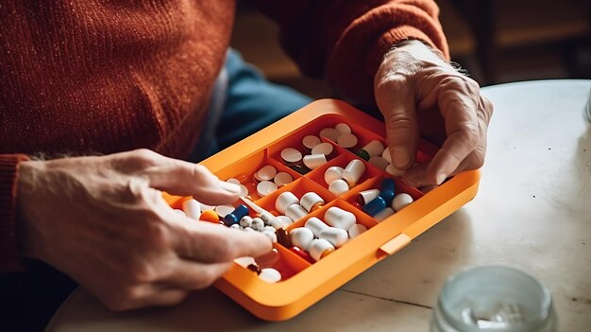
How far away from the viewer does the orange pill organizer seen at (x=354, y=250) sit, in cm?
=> 73.9 cm.
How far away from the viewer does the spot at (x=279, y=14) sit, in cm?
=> 105.1 cm.
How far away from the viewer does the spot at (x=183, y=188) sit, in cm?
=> 74.8 cm.
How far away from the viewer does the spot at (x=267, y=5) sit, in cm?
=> 104.6 cm.
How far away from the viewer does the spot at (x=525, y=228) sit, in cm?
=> 78.6 cm.
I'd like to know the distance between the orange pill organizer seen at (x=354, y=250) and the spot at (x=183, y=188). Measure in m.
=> 0.114 m.
